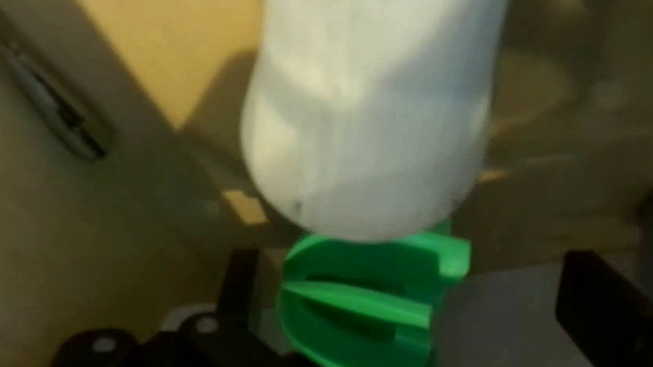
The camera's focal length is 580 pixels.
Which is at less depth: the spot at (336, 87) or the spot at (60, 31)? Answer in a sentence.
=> From the camera's viewpoint, the closer of the spot at (336, 87) and the spot at (60, 31) is the spot at (336, 87).
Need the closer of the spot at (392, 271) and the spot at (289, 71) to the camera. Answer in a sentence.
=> Of the spot at (392, 271) and the spot at (289, 71), nearest the camera position is the spot at (289, 71).
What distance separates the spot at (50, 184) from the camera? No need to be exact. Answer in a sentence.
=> The estimated depth of the spot at (50, 184) from the camera is 123 mm.
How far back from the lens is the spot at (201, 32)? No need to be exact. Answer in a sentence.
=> From the look of it, the spot at (201, 32) is 116 mm from the camera.
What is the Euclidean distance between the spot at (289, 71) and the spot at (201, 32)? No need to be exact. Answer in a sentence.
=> From the spot at (289, 71) to the spot at (201, 32) it is 43 mm.
